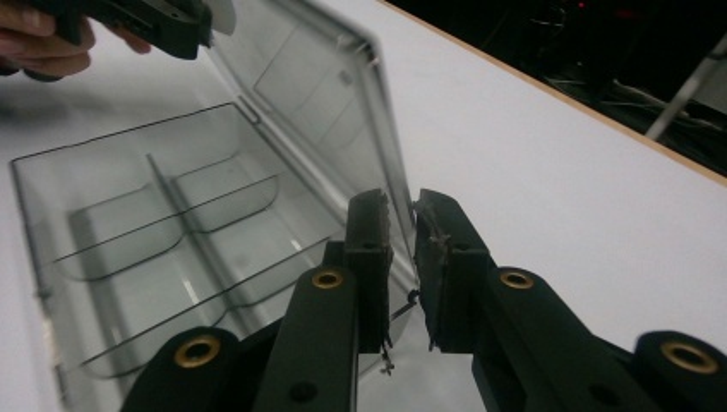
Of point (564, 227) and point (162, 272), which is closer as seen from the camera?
point (162, 272)

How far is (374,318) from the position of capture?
74mm

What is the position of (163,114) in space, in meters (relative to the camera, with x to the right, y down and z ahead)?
(-0.164, -0.075, 0.306)

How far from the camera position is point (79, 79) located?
32.9 cm

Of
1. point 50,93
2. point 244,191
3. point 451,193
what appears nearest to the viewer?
point 244,191

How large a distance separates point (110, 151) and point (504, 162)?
280mm

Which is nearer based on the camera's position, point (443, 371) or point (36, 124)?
point (443, 371)

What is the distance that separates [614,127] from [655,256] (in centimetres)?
16.9

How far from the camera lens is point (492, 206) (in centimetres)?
26.6

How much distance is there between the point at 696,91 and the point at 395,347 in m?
1.758

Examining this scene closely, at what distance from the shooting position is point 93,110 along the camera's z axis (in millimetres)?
300

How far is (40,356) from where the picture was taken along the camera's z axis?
169mm

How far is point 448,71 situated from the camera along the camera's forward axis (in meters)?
0.413

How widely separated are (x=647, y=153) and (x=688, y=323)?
0.604 ft

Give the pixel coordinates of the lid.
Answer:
(326, 95)

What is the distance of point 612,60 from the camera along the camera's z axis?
5.444 ft

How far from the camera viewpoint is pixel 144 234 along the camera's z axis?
19.9 cm

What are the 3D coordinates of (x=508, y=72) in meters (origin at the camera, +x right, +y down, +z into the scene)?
(0.166, -0.151, 0.424)
